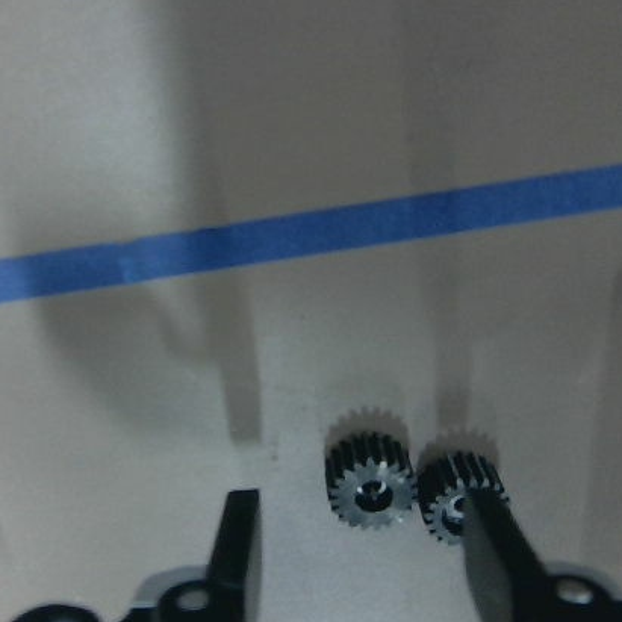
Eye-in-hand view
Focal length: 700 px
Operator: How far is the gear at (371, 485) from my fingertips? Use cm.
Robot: ~1.5 centimetres
